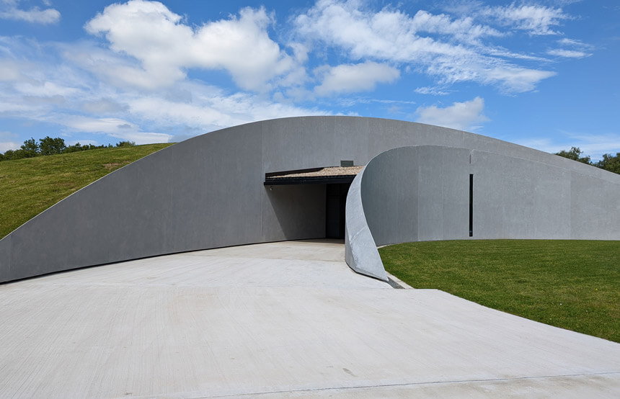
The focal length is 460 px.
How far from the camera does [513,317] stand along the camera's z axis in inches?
281

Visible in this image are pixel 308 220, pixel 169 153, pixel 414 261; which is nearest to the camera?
pixel 414 261

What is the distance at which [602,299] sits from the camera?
8258 mm

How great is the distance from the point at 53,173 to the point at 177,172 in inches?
191

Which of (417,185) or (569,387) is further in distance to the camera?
(417,185)

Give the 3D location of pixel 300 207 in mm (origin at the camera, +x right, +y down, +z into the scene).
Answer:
(-473, 435, 23938)

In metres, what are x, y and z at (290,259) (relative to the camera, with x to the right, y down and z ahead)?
(-0.61, 1.92, 14.52)

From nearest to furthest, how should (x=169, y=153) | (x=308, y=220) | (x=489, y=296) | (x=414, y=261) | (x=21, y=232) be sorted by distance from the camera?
(x=489, y=296)
(x=21, y=232)
(x=414, y=261)
(x=169, y=153)
(x=308, y=220)

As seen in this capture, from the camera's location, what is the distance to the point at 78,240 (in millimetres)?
12289

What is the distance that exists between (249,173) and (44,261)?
9958 millimetres

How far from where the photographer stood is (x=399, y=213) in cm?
1894

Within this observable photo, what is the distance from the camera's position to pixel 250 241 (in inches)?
797

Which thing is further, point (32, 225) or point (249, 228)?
point (249, 228)

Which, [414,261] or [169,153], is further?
[169,153]

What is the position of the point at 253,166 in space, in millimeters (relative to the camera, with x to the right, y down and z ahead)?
(-2516, -1491, 20281)

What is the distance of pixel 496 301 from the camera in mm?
8414

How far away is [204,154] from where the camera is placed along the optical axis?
1745cm

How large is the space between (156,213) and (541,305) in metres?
11.8

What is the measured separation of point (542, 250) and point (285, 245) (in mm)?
9989

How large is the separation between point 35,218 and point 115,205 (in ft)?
8.79

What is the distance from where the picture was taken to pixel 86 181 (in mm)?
15281

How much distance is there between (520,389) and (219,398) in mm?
2610

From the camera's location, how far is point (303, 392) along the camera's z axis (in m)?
3.85
